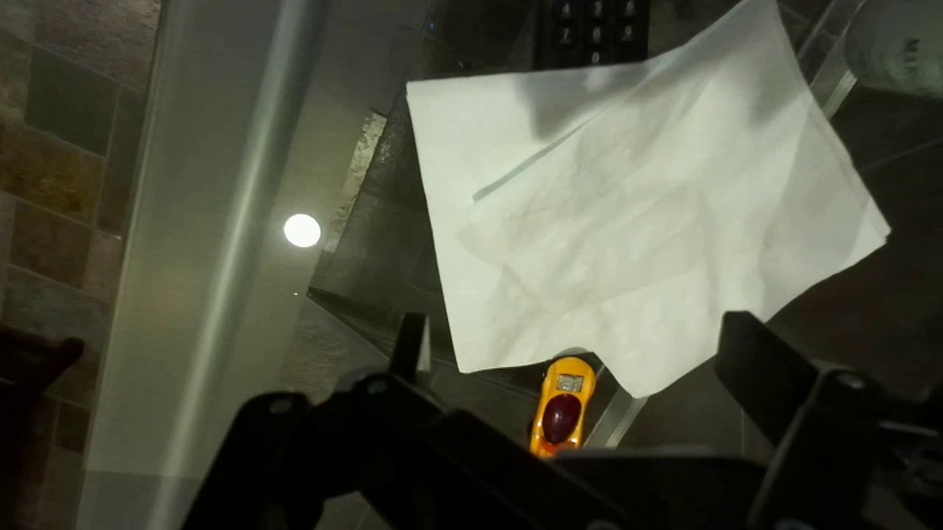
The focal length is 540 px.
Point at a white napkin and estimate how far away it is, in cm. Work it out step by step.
Location: (626, 227)
Endpoints: (436, 261), (851, 160)
Size in the image = √((851 − 436)² + (261 − 160)²) = 427 px
Actual size ≈ 21.8 cm
Depth = focal length × actual size ÷ size in the image = 540 × 21.8 ÷ 427 = 27.6 cm
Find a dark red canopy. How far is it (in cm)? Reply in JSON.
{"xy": [562, 418], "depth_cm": 31.9}
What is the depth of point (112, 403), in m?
0.341
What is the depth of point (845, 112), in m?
0.265
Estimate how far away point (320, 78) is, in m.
0.264
